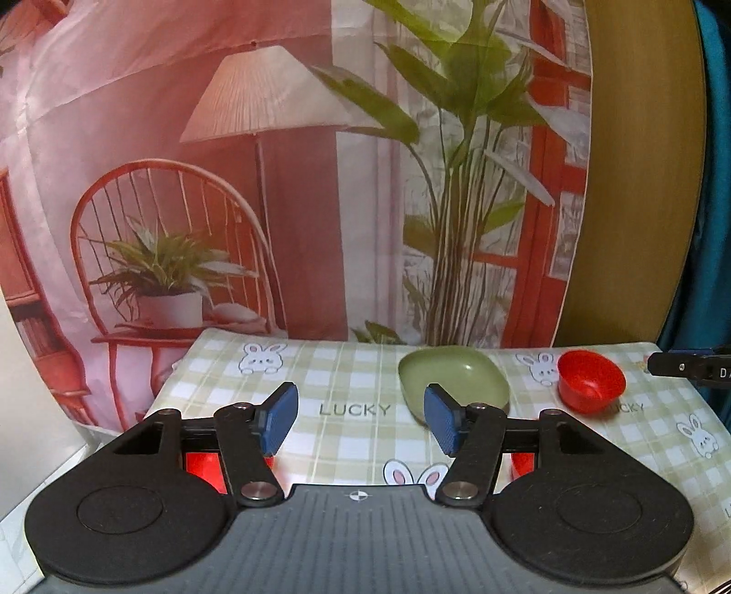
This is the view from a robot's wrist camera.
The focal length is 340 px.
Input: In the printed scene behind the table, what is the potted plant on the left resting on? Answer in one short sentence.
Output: The potted plant is resting on a chair.
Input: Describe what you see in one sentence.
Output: Your black and grey gripper is in front of a table with a checked, rabbit-patterned cover that holds a green bowl and red containers, with a printed backdrop of plants, a chair and a lamp behind it.
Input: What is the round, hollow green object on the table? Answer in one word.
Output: Bowl
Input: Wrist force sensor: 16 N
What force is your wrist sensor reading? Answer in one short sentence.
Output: My wrist force sensor reads 16 N.
Input: Determine whether the printed backdrop at <274, 183> is positioned farther from the camera than the surface at <234, 321>. Yes or no?
Output: no
